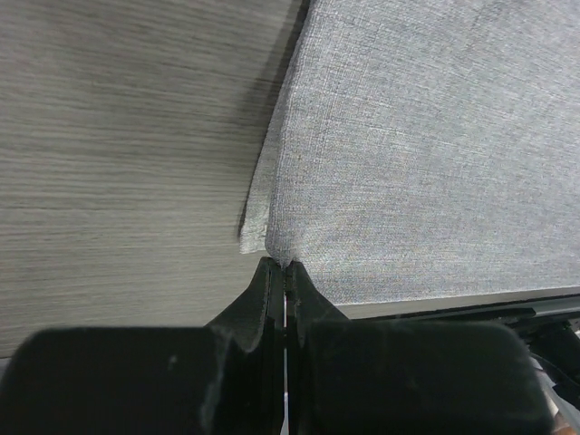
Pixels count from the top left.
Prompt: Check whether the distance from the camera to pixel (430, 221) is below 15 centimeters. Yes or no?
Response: No

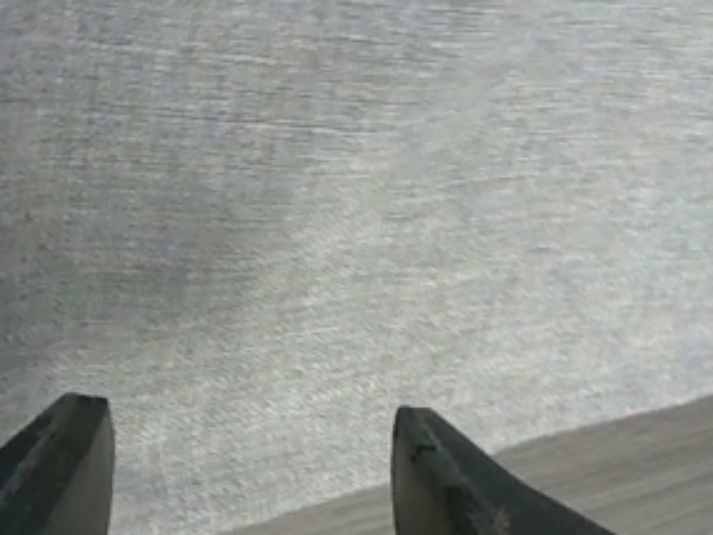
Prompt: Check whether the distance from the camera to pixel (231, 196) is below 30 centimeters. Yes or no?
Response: Yes

